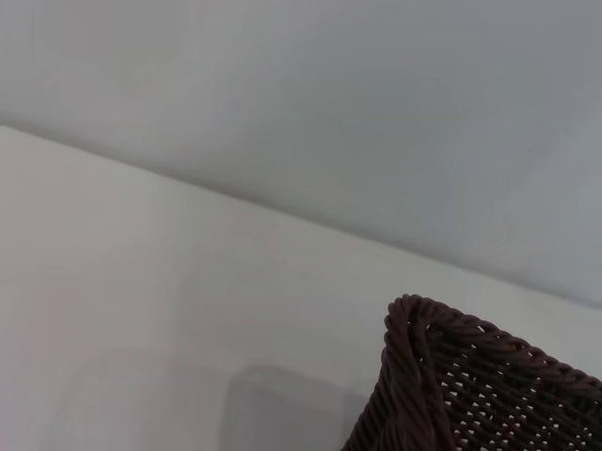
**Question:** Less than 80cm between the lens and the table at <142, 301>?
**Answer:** Yep

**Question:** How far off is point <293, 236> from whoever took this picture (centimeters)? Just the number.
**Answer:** 48

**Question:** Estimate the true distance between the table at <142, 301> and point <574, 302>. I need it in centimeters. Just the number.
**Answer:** 57

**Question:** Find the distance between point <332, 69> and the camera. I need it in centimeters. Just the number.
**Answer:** 44

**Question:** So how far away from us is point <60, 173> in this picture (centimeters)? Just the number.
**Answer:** 39

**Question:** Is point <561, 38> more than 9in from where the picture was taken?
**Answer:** Yep

